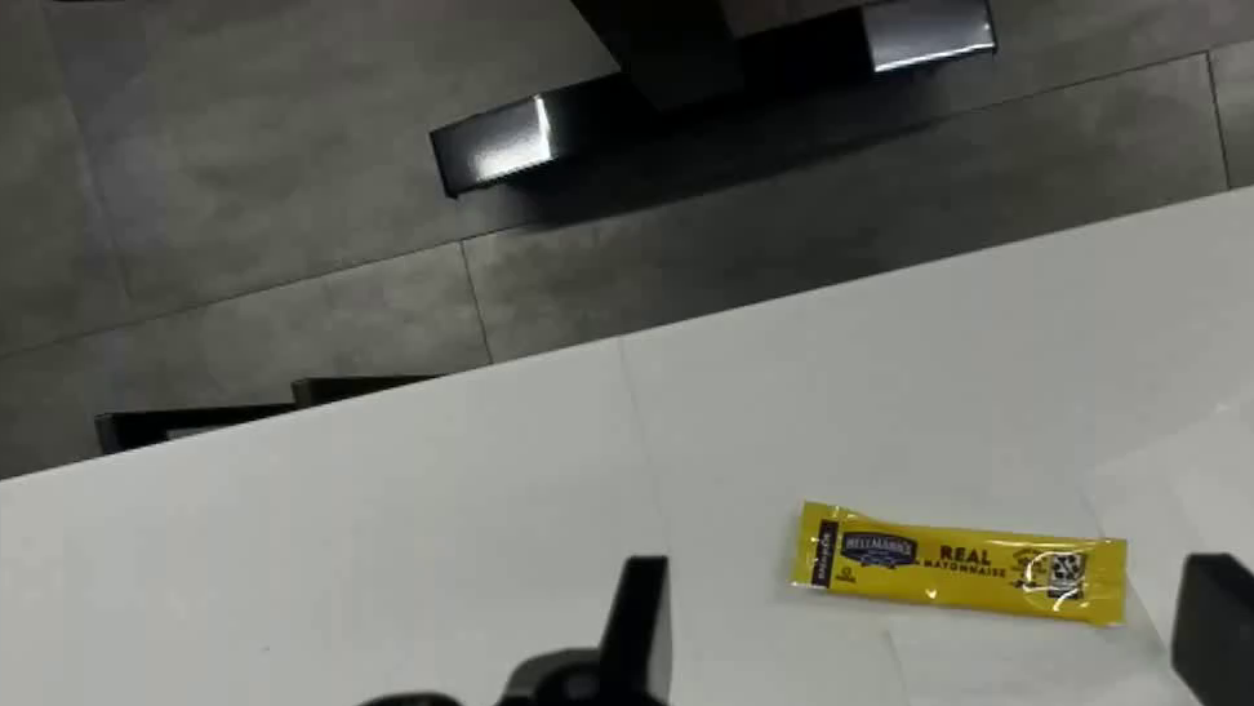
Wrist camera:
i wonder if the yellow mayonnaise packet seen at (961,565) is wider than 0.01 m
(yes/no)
yes
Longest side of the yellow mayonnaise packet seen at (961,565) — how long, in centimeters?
I make the yellow mayonnaise packet seen at (961,565) about 10.9 cm.
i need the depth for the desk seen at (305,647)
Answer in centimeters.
It's about 34.7 cm away.
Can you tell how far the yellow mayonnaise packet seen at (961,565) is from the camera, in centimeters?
Depth: 31.3 cm.
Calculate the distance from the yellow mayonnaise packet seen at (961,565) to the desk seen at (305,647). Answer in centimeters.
~23.8 cm
